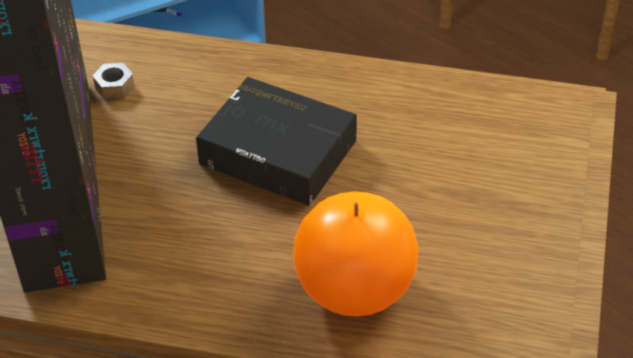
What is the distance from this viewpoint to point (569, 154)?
0.855 m

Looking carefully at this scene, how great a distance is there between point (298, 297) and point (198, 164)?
14.0 centimetres

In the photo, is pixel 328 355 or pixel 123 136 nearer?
pixel 328 355

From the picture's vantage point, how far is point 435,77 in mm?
914

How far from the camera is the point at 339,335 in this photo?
0.750 metres

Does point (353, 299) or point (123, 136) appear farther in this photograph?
point (123, 136)

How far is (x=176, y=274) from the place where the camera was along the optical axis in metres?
0.786

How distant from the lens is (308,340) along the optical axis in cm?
74.8

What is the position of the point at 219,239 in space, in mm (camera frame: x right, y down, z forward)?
(-64, 40, 806)

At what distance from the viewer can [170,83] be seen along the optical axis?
91.4 cm

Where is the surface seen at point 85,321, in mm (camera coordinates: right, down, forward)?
(-145, 90, 761)

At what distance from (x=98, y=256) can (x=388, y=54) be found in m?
2.144

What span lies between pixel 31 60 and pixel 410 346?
0.285 meters

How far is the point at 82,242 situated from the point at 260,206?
0.132 metres

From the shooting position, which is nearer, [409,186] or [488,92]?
[409,186]

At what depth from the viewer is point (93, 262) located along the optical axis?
768 mm

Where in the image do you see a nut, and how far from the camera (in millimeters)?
(113, 75), 913 millimeters

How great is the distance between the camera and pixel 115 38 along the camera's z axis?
0.952 m
